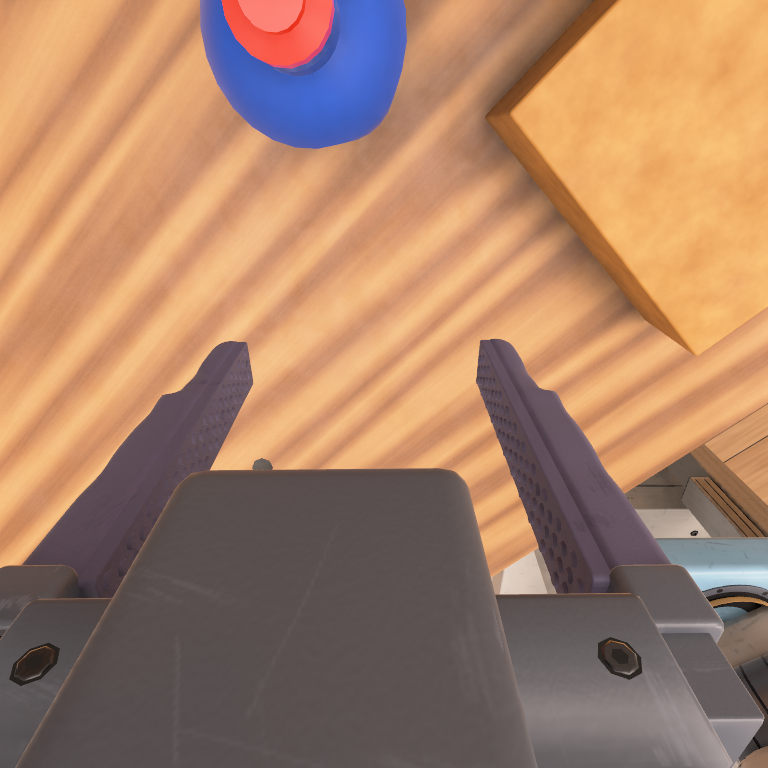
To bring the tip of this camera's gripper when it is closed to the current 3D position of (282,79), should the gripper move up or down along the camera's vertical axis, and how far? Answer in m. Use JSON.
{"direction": "up", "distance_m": 0.089}

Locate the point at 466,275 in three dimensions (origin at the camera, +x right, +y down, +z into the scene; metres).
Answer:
(0.062, -0.082, 0.355)

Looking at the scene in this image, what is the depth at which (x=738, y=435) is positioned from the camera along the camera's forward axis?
5.507 feet

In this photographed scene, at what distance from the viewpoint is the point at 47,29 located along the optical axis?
28.4cm

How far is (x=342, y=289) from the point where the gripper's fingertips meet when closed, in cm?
20.4

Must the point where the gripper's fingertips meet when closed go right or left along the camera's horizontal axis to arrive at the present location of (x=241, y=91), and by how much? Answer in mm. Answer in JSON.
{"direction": "left", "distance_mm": 41}

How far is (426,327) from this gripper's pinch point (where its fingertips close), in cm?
21.4

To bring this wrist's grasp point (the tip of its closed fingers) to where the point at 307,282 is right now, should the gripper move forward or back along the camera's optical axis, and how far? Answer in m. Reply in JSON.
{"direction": "forward", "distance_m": 0.189}

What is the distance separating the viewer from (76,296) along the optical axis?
362mm

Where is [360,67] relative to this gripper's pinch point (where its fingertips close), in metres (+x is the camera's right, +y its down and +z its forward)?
(-0.001, -0.094, -0.017)

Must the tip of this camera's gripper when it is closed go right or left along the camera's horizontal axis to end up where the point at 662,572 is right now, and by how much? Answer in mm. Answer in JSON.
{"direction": "right", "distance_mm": 52}

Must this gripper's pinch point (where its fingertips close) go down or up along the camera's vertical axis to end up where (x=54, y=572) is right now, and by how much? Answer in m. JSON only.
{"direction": "down", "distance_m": 0.038}

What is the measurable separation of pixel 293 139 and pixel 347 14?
0.142 ft

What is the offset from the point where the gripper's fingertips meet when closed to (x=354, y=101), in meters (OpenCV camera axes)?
(-0.003, -0.088, -0.008)

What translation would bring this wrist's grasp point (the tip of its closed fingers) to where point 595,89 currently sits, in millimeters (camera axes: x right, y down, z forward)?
(115, -142, 71)

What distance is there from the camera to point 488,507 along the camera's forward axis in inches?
18.28

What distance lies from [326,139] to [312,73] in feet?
0.085

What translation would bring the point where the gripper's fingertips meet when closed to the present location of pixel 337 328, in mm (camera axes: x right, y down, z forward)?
(-30, -36, 207)

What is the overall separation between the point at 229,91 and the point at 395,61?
0.059 m

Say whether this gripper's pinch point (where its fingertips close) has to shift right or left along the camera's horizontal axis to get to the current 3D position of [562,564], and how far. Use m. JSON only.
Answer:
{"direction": "right", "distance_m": 0.041}
